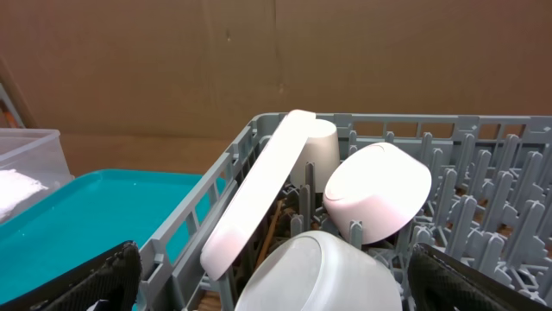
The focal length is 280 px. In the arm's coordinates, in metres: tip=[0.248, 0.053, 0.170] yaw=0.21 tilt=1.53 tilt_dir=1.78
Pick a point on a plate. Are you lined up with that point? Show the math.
Plate: pixel (258, 190)
Going straight down, the gripper lands: below the picture
Offset right in the picture ≈ -0.015 m
Offset up in the picture ≈ 0.099 m
Picture right, in the arm's axes = (cos(yaw), sin(yaw)) = (cos(0.21), sin(0.21)) = (0.978, 0.208)
Picture up, in the arm's axes = (-sin(yaw), cos(yaw)) = (-0.208, 0.978)
Move = offset right · picture right + offset up · picture up = -0.015 · (0.978, 0.208) + 0.099 · (-0.208, 0.978) = (-0.035, 0.094) m
New position = tip + move = (0.248, 0.053) + (-0.035, 0.094) = (0.213, 0.147) m
Length of the move = √((-0.035)² + 0.094²) = 0.100 m
Lined up (within 0.02 m)? 0.100 ≥ 0.02, so no
